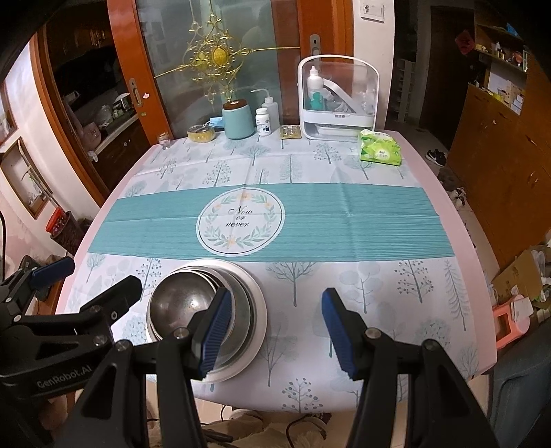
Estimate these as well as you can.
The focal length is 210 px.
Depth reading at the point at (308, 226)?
43.4 centimeters.

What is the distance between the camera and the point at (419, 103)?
215.3 centimeters.

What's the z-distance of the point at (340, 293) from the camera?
33.9 centimeters.

